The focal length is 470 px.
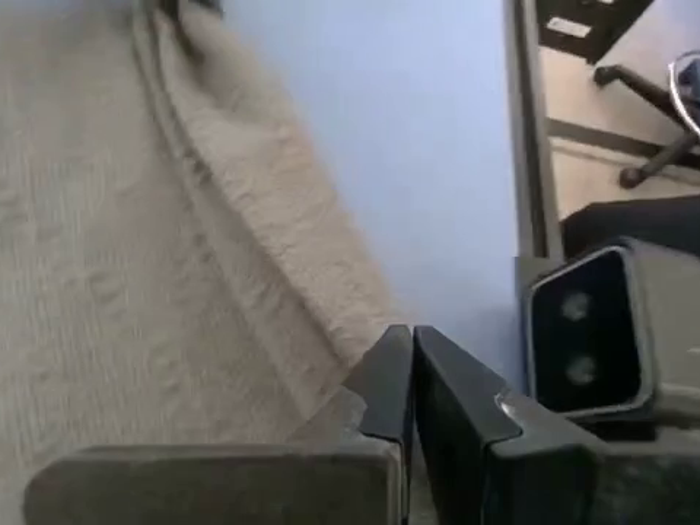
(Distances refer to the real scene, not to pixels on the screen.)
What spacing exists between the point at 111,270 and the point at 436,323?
103 mm

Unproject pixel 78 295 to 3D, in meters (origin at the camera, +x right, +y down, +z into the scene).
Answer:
(-0.079, 0.010, 0.139)

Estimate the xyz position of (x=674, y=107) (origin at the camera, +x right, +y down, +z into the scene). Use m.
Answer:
(0.908, -0.435, 1.279)

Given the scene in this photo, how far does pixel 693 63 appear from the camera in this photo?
138.3 cm

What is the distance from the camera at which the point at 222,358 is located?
14.3 centimetres

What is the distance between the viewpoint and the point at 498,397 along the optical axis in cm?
6.9

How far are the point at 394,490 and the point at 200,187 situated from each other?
0.138 m

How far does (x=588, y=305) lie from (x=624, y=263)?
0.016 meters

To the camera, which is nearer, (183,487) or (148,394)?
(183,487)

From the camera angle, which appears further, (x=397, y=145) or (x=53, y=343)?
(x=397, y=145)

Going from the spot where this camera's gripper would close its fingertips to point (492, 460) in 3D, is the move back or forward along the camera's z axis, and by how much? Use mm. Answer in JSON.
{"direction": "back", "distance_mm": 53}

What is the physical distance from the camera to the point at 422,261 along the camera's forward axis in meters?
0.167

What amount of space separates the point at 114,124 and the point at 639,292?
167mm

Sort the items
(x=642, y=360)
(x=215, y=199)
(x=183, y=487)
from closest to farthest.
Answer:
(x=183, y=487), (x=642, y=360), (x=215, y=199)

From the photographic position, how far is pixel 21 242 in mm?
141

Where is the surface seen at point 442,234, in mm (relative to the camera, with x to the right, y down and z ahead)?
(34, -10, 174)

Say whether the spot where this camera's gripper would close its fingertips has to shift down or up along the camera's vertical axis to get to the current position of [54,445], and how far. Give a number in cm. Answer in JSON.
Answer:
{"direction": "down", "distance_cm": 2.8}

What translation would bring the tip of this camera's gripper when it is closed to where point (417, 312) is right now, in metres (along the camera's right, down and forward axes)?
(0.009, -0.003, 0.049)

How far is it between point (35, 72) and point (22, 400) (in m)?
0.109

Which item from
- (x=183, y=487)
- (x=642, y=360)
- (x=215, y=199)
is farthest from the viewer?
(x=215, y=199)

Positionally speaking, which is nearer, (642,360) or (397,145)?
(642,360)

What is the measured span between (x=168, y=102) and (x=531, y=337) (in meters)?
0.146

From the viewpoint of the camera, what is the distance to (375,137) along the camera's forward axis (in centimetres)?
18.7

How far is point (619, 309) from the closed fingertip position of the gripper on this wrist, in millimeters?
56

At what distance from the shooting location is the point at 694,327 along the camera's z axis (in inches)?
4.42

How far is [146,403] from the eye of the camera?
0.439 ft

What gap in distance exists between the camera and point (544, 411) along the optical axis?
0.066 metres
